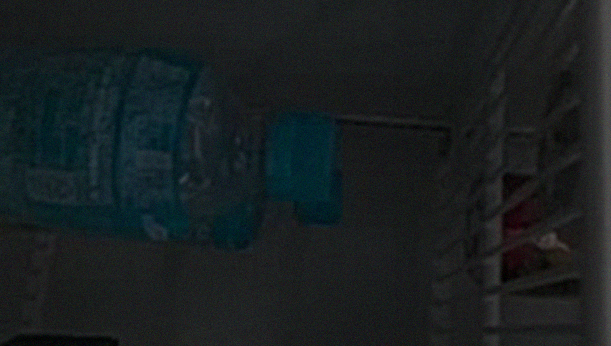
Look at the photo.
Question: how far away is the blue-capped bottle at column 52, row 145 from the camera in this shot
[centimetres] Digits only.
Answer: 22.0

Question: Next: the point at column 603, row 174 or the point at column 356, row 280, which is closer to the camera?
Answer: point at column 603, row 174

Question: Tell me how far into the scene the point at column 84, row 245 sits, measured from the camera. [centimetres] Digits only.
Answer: 53.3

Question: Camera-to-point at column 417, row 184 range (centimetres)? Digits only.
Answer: 52.3

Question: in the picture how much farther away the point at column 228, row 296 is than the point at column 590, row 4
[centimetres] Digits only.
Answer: 35.1

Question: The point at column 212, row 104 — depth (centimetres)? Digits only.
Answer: 23.2

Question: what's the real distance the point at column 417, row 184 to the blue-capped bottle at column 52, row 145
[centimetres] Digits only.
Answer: 34.4

